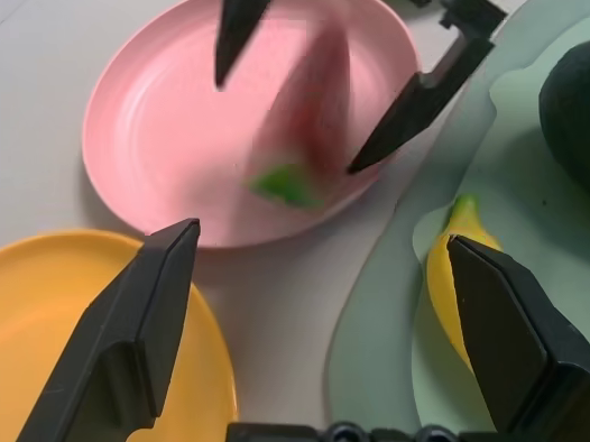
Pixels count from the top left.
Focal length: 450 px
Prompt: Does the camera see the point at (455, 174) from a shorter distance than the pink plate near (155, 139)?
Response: yes

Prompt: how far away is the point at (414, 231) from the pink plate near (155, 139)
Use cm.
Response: 16.3 cm

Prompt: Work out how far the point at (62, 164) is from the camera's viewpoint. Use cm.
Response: 27.9 cm

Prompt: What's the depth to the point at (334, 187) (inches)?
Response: 8.8 in

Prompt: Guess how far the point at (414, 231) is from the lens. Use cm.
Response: 21.4 cm

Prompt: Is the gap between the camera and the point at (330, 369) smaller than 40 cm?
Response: yes

